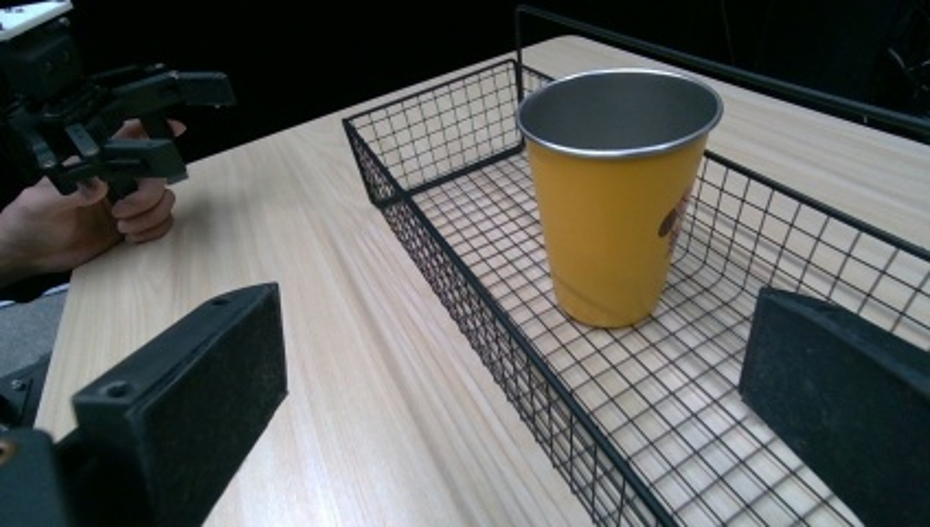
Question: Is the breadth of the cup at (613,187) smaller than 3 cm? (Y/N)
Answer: N

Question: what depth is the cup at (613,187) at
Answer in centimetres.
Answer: roughly 18.7 cm

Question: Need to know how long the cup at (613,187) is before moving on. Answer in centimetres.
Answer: roughly 12.1 cm

